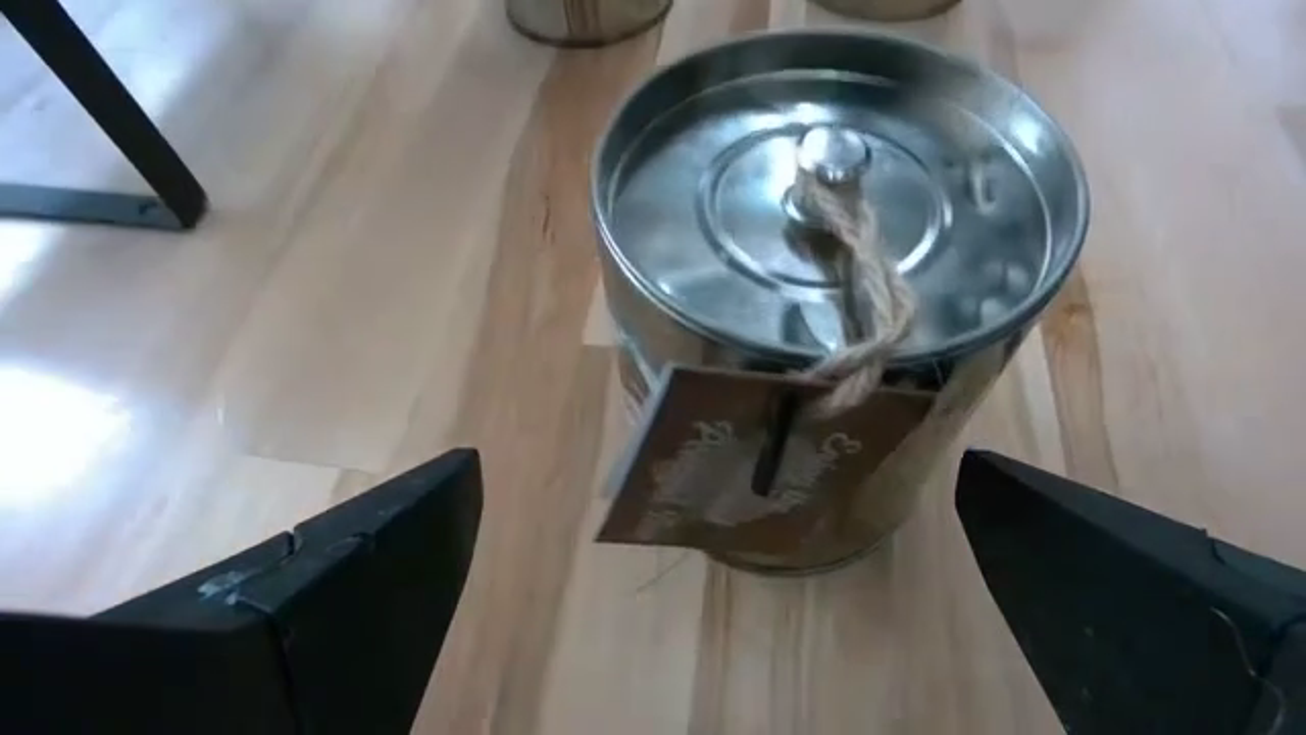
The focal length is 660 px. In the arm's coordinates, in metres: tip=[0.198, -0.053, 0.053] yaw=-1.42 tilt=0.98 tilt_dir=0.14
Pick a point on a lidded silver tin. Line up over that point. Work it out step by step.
Lidded silver tin: pixel (835, 307)
Where the gripper would land: (718, 488)
Error right in the picture ≈ 0.014 m
Error up in the picture ≈ 0.012 m
Picture right, in the arm's axes = (cos(yaw), sin(yaw)) = (cos(-1.42), sin(-1.42)) = (0.150, -0.989)
Picture up, in the arm's axes = (-sin(yaw), cos(yaw)) = (0.989, 0.150)
Move = error right · picture right + error up · picture up = 0.014 · (0.150, -0.989) + 0.012 · (0.989, 0.150) = (0.014, -0.012) m
Target = tip + move = (0.198, -0.053) + (0.014, -0.012) = (0.212, -0.065) m
Distance to move = √(0.014² + (-0.012)²) = 0.018 m
Lined up before the move (within 0.02 m)? 0.018 < 0.02, so yes
